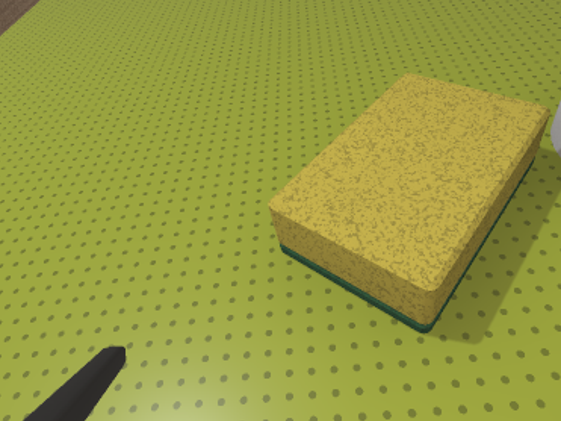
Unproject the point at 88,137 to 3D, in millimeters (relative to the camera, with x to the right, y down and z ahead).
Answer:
(-129, -50, 286)

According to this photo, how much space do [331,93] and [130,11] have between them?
293 mm

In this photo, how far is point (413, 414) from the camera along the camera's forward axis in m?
0.133

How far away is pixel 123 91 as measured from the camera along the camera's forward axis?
322mm

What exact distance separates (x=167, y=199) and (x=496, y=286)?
0.166 metres

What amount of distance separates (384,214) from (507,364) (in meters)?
0.066

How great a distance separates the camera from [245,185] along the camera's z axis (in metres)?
0.224

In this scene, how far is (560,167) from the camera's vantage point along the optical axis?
0.630 feet

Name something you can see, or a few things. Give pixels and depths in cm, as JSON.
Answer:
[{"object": "sponge", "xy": [410, 194], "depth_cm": 15.4}]

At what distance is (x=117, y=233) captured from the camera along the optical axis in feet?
0.709

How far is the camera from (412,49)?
0.293 metres

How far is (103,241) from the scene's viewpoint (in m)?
0.214

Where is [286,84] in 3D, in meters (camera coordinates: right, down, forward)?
(0.005, -0.090, 0.289)

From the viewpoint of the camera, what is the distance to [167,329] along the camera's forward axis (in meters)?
0.173
